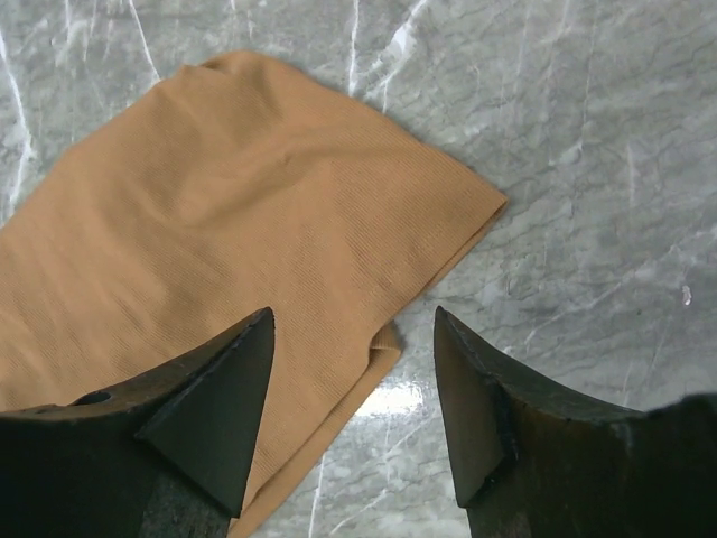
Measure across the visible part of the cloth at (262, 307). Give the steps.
Actual span ~ 22.7 cm
Endpoints: (55, 164), (375, 386)
Span in pixels = sqrt((375 - 55)**2 + (386 - 164)**2) = 389 px
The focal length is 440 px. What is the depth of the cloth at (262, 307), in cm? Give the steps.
Depth = focal length * actual span / span in pixels = 440 * 22.7 / 389 = 25.7 cm
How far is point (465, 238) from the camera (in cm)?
22.1
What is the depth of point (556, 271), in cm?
21.6
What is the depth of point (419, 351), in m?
0.235
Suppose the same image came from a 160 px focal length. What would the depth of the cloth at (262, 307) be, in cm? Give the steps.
Depth = focal length * actual span / span in pixels = 160 * 22.7 / 389 = 9.3 cm
